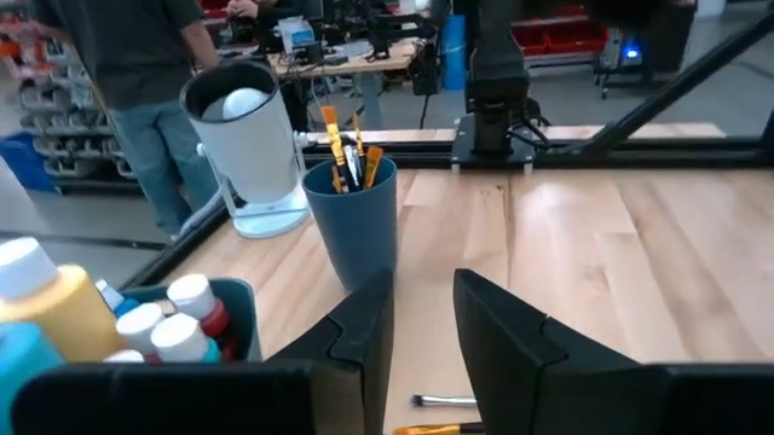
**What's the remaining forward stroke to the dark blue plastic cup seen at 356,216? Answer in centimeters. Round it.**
Close to 22 cm.

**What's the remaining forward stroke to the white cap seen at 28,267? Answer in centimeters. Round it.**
Close to 9 cm.

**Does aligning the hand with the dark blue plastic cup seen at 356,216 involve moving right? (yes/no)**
no

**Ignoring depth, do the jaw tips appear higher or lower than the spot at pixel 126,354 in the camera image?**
The jaw tips are higher in the camera image.

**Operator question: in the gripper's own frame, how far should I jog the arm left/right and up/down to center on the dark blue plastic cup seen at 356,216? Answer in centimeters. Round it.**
Move 4 cm left and 5 cm down.

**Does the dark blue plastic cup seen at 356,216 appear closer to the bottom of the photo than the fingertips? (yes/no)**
No.

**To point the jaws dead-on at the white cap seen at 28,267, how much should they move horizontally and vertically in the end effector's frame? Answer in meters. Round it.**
You'd move 0.21 m left and 0.04 m down.

